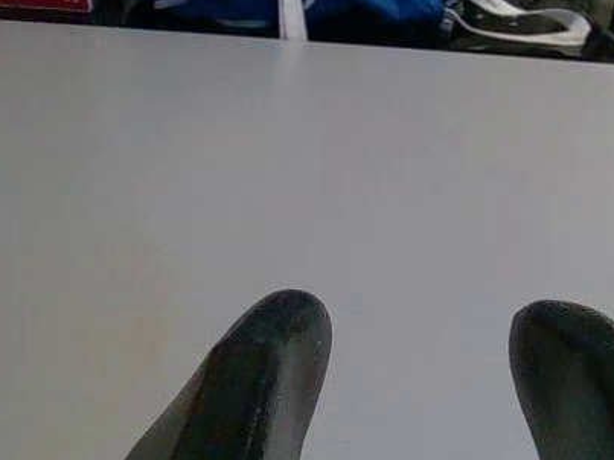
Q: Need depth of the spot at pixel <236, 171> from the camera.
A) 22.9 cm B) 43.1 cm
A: B)
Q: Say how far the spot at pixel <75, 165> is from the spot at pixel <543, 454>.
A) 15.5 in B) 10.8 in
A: A)
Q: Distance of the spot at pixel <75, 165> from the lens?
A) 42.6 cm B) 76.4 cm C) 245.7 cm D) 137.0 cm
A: A)
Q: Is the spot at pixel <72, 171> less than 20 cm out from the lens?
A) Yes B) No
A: B)
